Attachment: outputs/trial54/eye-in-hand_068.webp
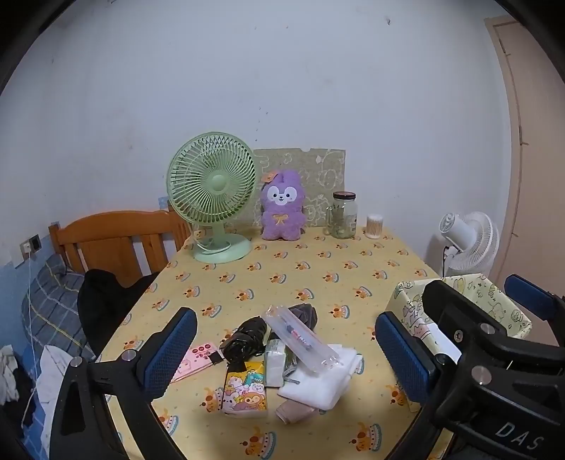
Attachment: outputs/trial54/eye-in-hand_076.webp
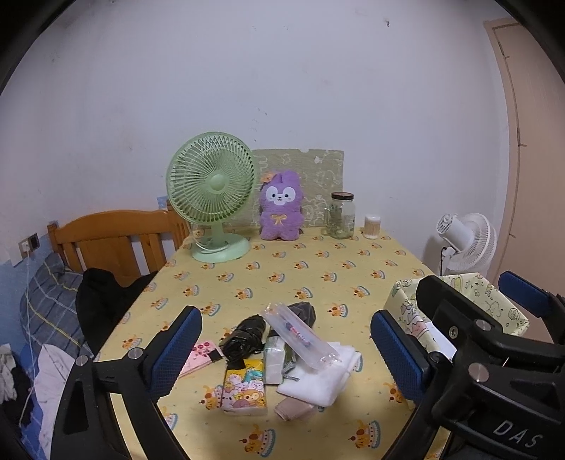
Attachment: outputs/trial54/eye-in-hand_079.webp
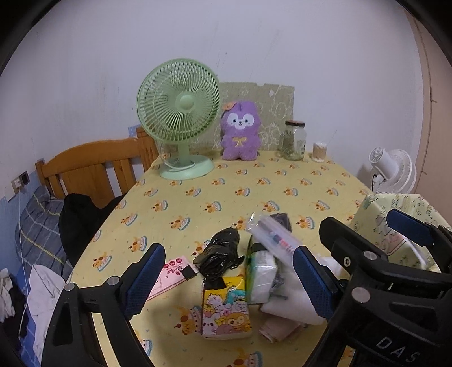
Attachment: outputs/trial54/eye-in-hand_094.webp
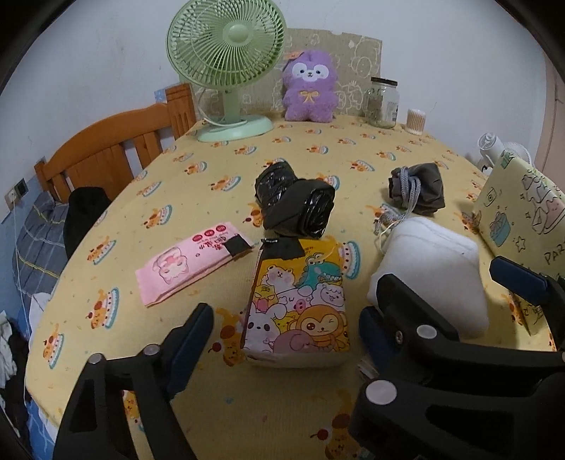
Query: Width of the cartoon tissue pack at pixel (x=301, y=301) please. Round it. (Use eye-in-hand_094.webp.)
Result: 5 cm.
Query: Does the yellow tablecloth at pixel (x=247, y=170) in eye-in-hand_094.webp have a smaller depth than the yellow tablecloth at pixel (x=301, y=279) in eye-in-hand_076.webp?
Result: Yep.
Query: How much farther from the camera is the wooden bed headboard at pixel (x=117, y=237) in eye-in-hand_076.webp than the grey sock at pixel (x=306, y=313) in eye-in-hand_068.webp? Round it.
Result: 42 cm.
